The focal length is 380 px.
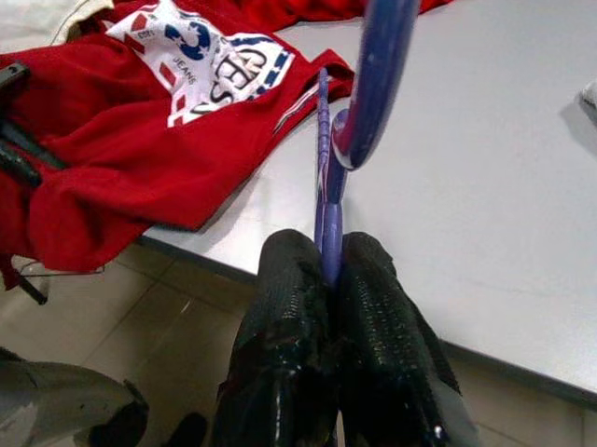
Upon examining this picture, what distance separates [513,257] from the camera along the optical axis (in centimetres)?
22.8

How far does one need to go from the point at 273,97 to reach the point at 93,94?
167 millimetres

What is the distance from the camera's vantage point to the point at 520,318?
0.664 feet

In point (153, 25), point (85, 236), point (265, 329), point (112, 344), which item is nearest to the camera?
point (265, 329)

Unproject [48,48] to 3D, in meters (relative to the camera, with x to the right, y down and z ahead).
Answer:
(-0.223, -0.154, 0.336)

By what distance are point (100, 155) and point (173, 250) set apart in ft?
0.349

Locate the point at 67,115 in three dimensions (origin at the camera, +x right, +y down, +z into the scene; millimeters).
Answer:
(-209, -97, 340)

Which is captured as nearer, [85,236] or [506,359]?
[506,359]

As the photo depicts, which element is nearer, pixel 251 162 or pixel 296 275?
pixel 296 275

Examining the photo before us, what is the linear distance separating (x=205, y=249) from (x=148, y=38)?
0.251 m

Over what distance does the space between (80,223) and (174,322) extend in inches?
31.33

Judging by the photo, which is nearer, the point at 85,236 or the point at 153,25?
the point at 85,236

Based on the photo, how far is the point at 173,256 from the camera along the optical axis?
0.917ft

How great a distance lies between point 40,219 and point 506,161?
1.144 feet

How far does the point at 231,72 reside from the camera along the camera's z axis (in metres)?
0.385

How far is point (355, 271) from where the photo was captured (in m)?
0.075

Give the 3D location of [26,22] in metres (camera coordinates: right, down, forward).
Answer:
(-0.258, -0.188, 0.357)

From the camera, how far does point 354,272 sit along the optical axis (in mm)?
75

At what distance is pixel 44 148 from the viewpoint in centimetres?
30.4

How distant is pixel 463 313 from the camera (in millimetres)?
209

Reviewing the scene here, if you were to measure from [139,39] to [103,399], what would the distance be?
1.480 feet

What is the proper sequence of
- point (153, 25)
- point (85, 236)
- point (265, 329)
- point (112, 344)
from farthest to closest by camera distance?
point (112, 344) > point (153, 25) > point (85, 236) > point (265, 329)

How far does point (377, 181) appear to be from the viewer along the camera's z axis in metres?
0.290
